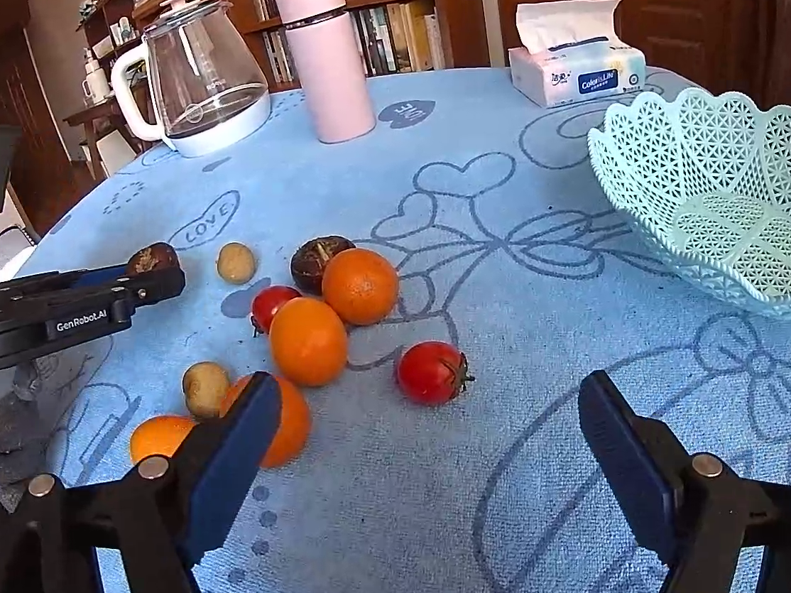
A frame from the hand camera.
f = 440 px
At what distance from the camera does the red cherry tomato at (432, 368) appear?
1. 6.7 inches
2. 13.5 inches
1

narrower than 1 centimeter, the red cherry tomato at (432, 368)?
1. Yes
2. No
2

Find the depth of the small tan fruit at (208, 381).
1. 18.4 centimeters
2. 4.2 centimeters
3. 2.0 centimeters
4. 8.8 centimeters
1

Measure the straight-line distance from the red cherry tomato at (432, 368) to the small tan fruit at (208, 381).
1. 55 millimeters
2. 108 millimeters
2

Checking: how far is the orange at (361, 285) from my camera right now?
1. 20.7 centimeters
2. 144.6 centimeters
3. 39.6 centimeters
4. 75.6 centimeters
1

